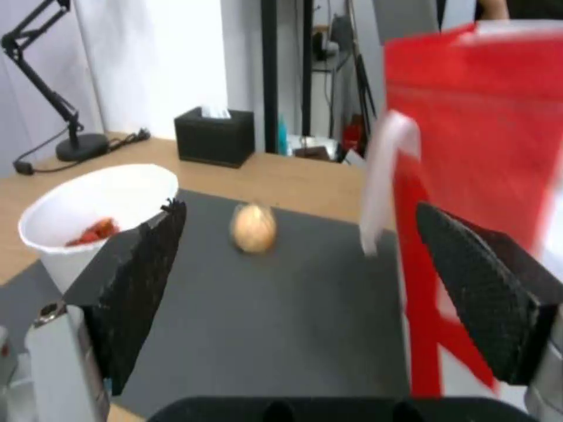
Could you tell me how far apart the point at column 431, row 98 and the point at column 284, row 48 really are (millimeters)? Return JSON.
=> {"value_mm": 1046}
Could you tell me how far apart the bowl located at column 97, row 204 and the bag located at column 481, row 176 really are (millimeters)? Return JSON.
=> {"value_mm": 614}
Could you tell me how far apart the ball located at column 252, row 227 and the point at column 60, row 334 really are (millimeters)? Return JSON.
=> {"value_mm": 446}
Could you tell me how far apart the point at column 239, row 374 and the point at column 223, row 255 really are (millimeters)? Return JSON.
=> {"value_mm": 200}
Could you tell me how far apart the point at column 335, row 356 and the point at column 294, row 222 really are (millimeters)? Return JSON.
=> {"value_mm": 260}
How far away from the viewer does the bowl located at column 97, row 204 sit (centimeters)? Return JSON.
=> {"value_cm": 55}
